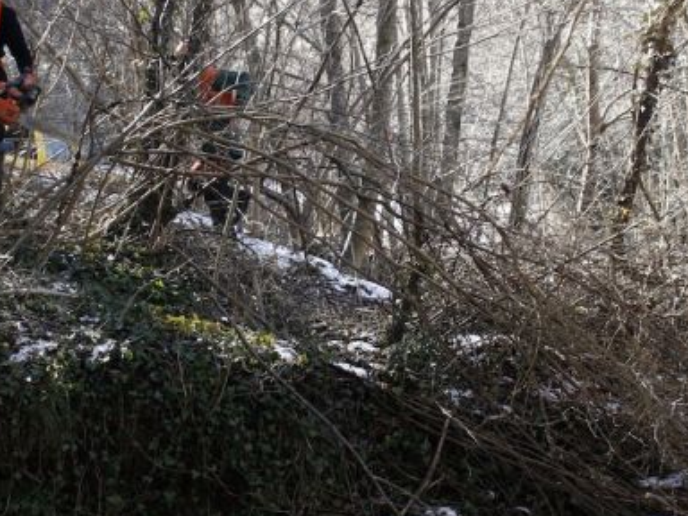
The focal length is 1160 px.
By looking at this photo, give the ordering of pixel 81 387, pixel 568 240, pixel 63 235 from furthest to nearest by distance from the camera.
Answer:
pixel 568 240 > pixel 63 235 > pixel 81 387

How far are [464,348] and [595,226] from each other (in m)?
2.18

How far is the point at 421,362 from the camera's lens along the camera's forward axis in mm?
7524

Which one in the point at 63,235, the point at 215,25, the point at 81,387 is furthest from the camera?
the point at 215,25

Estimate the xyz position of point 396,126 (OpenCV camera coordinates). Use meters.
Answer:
(0.63, -1.58, 13.94)

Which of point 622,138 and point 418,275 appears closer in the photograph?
point 418,275

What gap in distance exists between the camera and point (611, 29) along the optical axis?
40.1 feet

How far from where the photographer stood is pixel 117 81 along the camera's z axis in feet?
29.6

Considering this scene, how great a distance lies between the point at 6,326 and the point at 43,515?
3.21 ft

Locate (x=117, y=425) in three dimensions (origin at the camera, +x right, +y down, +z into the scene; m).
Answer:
(-1.20, 0.89, 6.14)

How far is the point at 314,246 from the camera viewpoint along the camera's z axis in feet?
28.1

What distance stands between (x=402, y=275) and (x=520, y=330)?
39.4 inches

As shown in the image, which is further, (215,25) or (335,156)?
(215,25)

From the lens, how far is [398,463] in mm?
7327

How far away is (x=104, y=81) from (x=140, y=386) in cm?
289

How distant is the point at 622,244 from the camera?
333 inches

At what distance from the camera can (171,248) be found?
24.9 feet

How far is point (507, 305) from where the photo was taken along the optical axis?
7.10 m

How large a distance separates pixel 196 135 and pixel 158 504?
2.06 m

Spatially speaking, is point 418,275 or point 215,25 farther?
point 215,25

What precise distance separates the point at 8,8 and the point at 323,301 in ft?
9.99

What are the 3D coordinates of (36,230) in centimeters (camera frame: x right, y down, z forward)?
(-180, -16, 676)

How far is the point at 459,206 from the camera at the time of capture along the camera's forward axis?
7.33m
